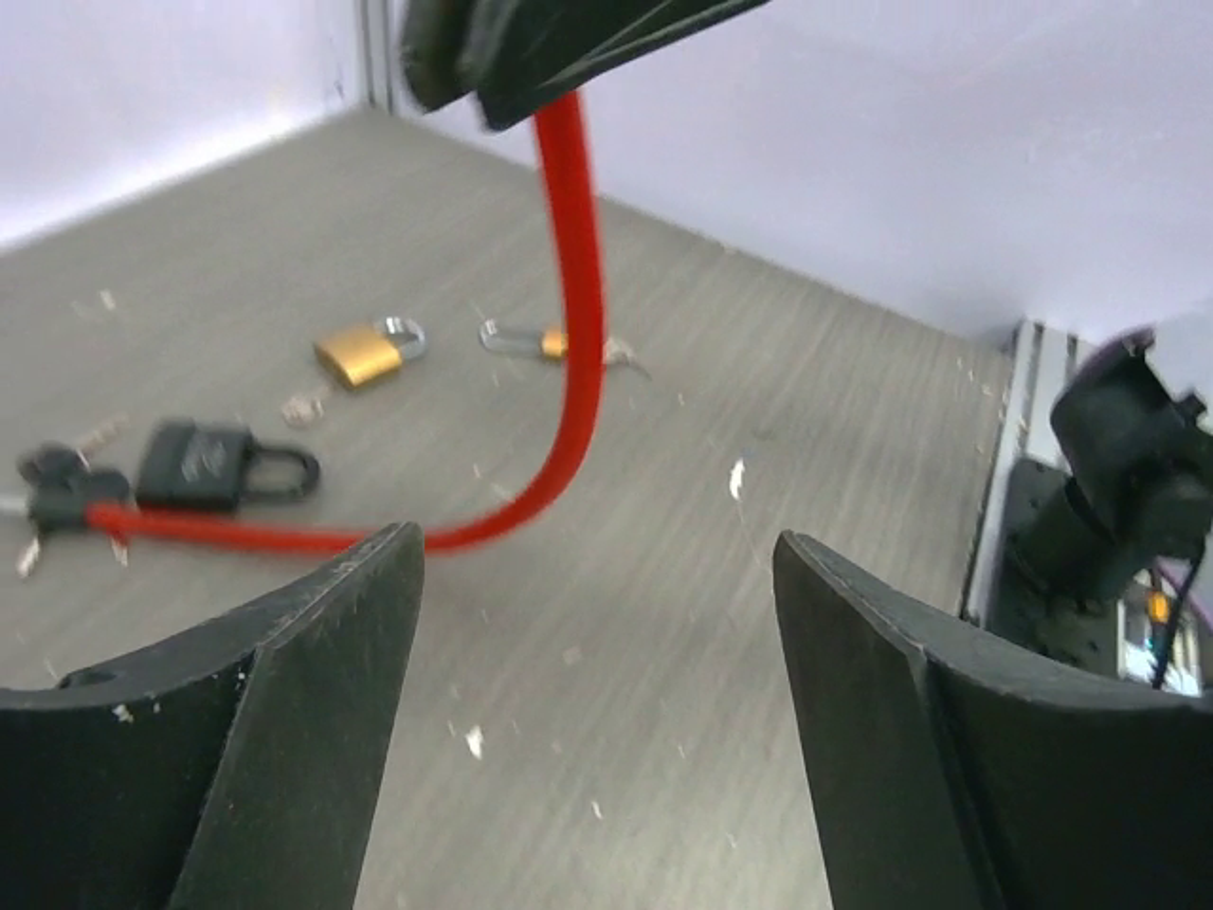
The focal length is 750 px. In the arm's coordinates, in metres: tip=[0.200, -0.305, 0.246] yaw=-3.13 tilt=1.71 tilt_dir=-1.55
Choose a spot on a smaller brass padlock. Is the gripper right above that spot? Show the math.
Smaller brass padlock: pixel (361, 355)
Spot straight below the gripper: (539, 903)
Gap right in the image: about -0.141 m
Gap up in the image: about 0.312 m
Image right, in the arm's axes = (cos(yaw), sin(yaw)) = (cos(-3.13), sin(-3.13)) = (-1.000, -0.012)
Image up, in the arm's axes = (-sin(yaw), cos(yaw)) = (0.012, -1.000)
Move = gap right * image right + gap up * image up = -0.141 * (-1.000, -0.012) + 0.312 * (0.012, -1.000) = (0.145, -0.310) m
Goal = tip + move = (0.200, -0.305) + (0.145, -0.310) = (0.345, -0.615) m
Distance to move = sqrt(0.145^2 + (-0.310)^2) = 0.342 m
Lined up (within 0.02 m)? 0.342 >= 0.02, so no
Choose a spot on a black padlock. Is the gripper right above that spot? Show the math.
Black padlock: pixel (196, 469)
Spot straight below the gripper: (539, 903)
Gap right in the image: about -0.200 m
Gap up in the image: about 0.191 m
Image right, in the arm's axes = (cos(yaw), sin(yaw)) = (cos(-3.13), sin(-3.13)) = (-1.000, -0.012)
Image up, in the arm's axes = (-sin(yaw), cos(yaw)) = (0.012, -1.000)
Move = gap right * image right + gap up * image up = -0.200 * (-1.000, -0.012) + 0.191 * (0.012, -1.000) = (0.202, -0.189) m
Goal = tip + move = (0.200, -0.305) + (0.202, -0.189) = (0.402, -0.494) m
Distance to move = sqrt(0.202^2 + (-0.189)^2) = 0.277 m
Lined up (within 0.02 m)? 0.277 >= 0.02, so no
